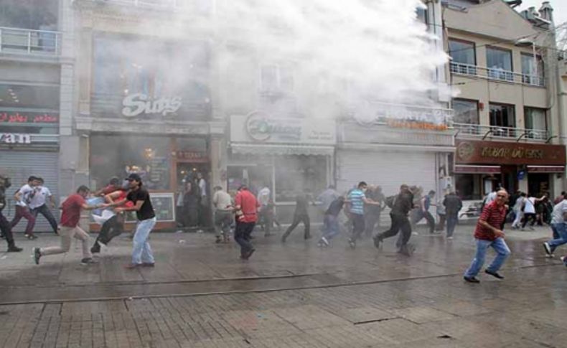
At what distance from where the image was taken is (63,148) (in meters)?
12.9

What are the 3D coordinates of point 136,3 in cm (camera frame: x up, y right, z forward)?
(361, -310, 1020)

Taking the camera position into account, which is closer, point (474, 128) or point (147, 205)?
point (147, 205)

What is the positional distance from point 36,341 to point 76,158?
31.2 feet

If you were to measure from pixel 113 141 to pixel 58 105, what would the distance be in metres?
1.70

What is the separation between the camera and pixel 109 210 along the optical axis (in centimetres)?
897

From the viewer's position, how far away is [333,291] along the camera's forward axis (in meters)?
6.50

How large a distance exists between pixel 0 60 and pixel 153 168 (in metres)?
4.76

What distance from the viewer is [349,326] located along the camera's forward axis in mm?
4879

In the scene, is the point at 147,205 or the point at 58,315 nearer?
the point at 58,315

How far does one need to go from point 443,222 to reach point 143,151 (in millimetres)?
9301

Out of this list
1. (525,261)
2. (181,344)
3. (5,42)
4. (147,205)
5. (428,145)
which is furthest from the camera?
(428,145)

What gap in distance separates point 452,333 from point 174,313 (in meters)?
2.90

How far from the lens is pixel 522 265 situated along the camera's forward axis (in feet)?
29.9

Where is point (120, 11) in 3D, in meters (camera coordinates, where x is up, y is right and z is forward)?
(3.85, -3.88, 11.46)

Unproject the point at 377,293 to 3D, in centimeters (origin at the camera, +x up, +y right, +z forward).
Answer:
(-160, 126, 645)

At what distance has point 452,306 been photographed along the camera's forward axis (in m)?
5.81

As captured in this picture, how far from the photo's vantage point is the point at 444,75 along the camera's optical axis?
18.9 meters

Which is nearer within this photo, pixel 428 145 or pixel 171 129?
pixel 171 129

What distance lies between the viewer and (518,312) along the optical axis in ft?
18.2

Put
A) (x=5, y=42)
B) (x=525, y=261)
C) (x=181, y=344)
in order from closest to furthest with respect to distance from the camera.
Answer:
(x=181, y=344)
(x=525, y=261)
(x=5, y=42)

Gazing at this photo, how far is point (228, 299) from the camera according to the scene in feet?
19.4

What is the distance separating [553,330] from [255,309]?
310 centimetres
